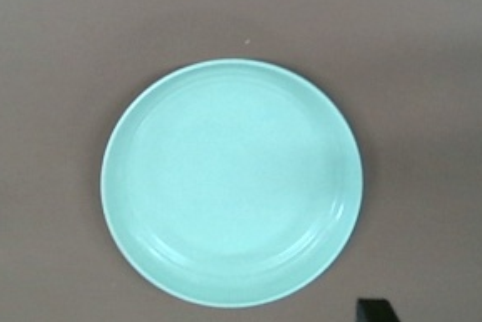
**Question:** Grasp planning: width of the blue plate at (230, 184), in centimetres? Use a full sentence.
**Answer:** Edge to edge, the blue plate at (230, 184) spans 20 cm.

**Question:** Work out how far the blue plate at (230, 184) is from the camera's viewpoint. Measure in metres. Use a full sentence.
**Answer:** The depth of the blue plate at (230, 184) is 0.51 m.

